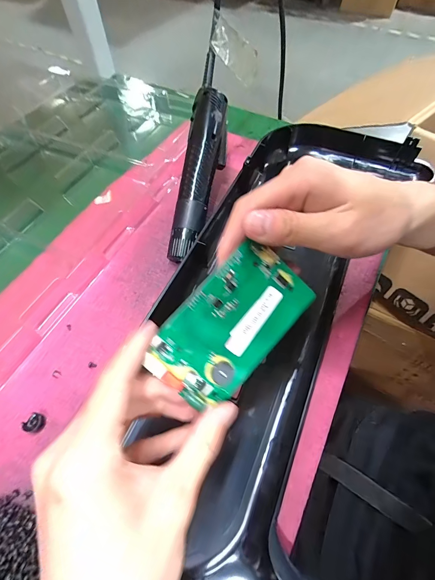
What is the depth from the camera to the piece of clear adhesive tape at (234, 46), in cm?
32.1
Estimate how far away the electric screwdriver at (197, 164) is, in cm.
32.3
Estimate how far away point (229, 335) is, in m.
0.184
